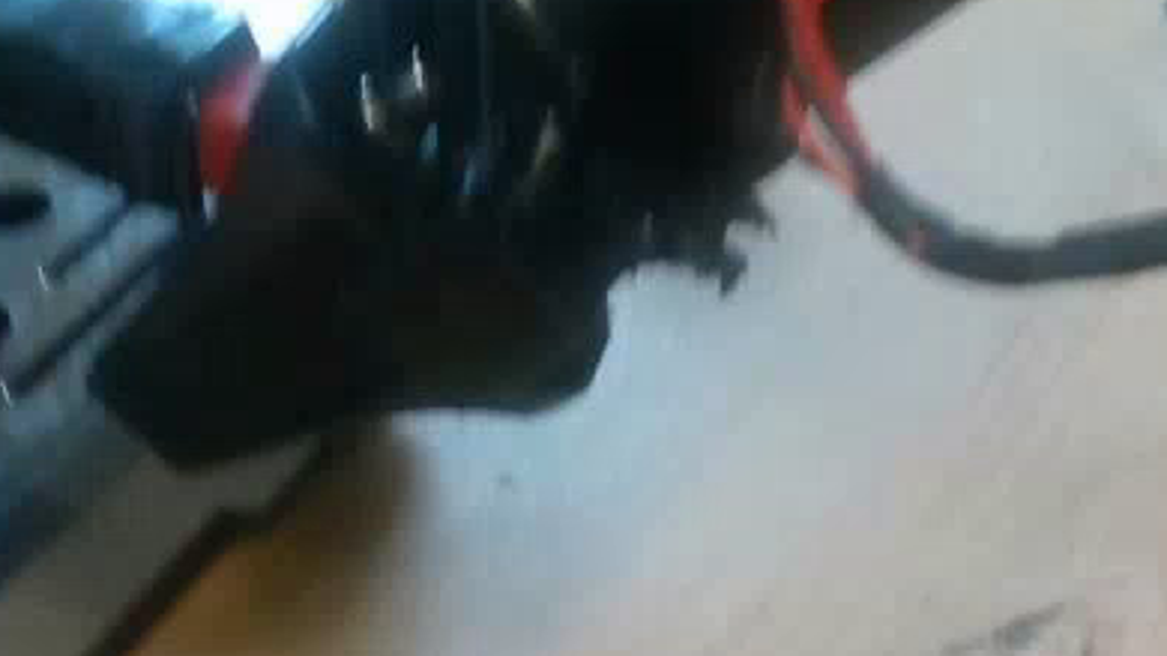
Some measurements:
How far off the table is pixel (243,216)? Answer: Its height is 13.9 cm.
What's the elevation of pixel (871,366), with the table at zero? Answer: It's 0.0 cm up.
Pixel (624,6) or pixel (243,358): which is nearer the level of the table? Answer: It's pixel (243,358).
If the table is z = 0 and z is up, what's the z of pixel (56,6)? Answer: Its height is 15.5 cm.
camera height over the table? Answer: The camera is at 29.4 cm.
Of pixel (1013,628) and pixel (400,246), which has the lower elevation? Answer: Pixel (1013,628) is lower.
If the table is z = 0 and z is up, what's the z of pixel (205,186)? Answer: It's 13.7 cm up.
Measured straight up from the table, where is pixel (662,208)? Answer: It's 14.9 cm up.
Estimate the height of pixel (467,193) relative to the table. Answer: Its height is 15.3 cm.
